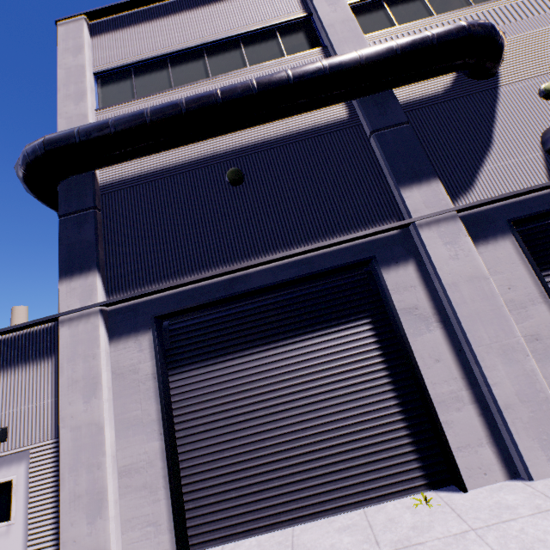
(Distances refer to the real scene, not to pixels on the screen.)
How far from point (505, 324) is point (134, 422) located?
7413 mm

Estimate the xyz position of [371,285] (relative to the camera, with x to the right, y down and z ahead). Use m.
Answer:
(2.14, 0.24, 6.10)

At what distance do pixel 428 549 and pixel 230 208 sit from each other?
269 inches

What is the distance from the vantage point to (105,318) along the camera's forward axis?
19.8 ft

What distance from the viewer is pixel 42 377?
5.87 m

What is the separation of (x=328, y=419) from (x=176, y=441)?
122 inches

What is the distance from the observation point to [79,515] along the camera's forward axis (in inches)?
192

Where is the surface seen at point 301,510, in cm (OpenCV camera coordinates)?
(48, 430, 504)

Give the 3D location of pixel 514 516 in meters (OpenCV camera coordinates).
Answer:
(3.34, 3.37, 3.84)

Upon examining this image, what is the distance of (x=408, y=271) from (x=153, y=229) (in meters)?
5.95

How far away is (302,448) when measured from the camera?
5320 millimetres

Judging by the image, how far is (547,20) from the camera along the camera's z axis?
24.8 feet

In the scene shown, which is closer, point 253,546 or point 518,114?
point 253,546

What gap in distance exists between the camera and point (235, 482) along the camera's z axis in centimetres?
525

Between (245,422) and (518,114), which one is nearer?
(245,422)

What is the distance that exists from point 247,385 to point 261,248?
297cm

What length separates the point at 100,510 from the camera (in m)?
4.87

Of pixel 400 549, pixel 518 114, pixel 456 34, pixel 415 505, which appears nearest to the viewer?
pixel 400 549

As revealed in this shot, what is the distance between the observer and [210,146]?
7.28 metres

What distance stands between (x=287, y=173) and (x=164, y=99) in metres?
4.45

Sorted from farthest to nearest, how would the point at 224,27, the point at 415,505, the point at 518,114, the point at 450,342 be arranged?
the point at 224,27 → the point at 518,114 → the point at 450,342 → the point at 415,505

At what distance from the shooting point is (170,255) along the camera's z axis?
21.2 feet
